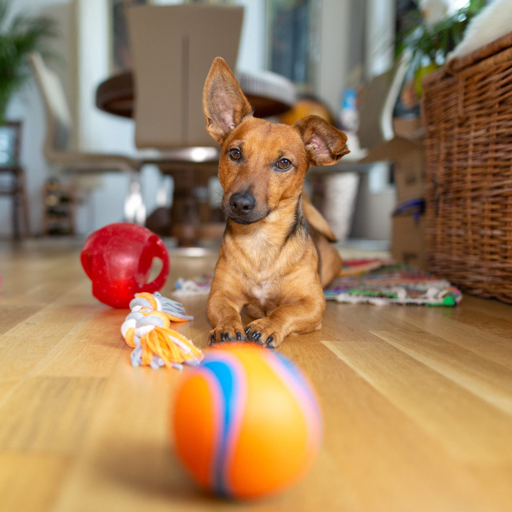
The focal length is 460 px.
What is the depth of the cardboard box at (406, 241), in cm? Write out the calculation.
Endpoints: (408, 214), (408, 263)
Actual size ≈ 32.0 cm
Apparent size = 263 − 214 = 49 px
Depth = focal length × actual size ÷ apparent size = 460 × 32.0 ÷ 49 = 300.4 cm
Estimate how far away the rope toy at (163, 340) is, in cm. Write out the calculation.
Endpoints: (130, 355), (203, 355)
Actual size ≈ 17.1 cm
Apparent size = 203 − 130 = 73 px
Depth = focal length × actual size ÷ apparent size = 460 × 17.1 ÷ 73 = 107.8 cm
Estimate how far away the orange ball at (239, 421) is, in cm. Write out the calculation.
Endpoints: (246, 342), (246, 499)
Actual size ≈ 18.6 cm
Apparent size = 499 − 342 = 157 px
Depth = focal length × actual size ÷ apparent size = 460 × 18.6 ÷ 157 = 54.5 cm
